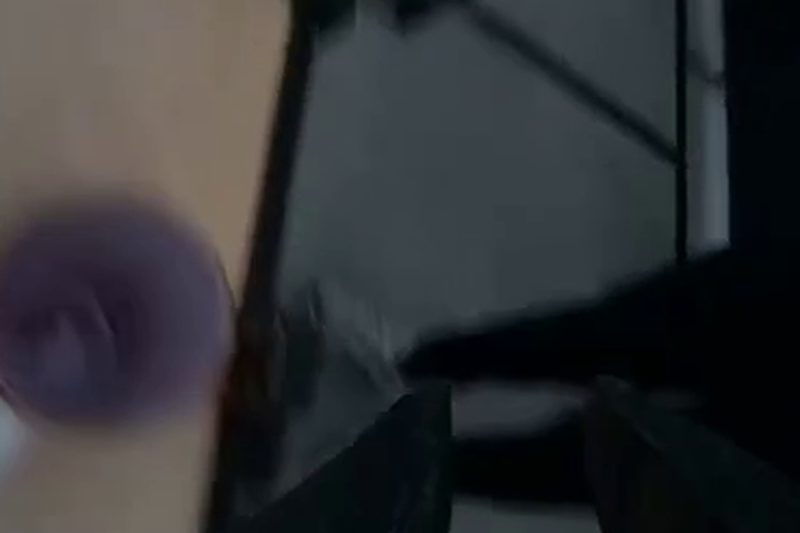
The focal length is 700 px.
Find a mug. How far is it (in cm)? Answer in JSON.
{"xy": [100, 315], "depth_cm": 32.6}
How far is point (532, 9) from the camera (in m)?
1.971
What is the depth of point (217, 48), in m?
0.395
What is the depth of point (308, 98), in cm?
43.3
